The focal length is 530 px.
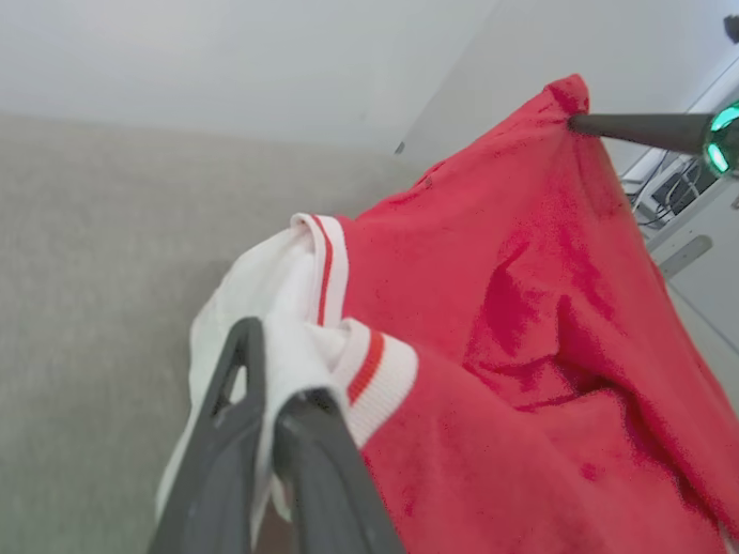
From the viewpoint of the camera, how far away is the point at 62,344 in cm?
19.4

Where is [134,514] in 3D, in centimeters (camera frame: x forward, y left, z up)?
(16.6, 7.7, -7.9)

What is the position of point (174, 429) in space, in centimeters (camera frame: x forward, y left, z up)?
(19.6, 7.4, -5.9)

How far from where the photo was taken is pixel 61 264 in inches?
8.79

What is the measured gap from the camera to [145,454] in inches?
7.19

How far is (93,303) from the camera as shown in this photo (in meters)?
0.217

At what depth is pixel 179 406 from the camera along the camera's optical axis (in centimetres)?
20.3

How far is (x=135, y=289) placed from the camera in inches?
9.26

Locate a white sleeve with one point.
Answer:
[271,296]

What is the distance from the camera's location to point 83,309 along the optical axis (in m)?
0.212

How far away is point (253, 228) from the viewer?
318mm
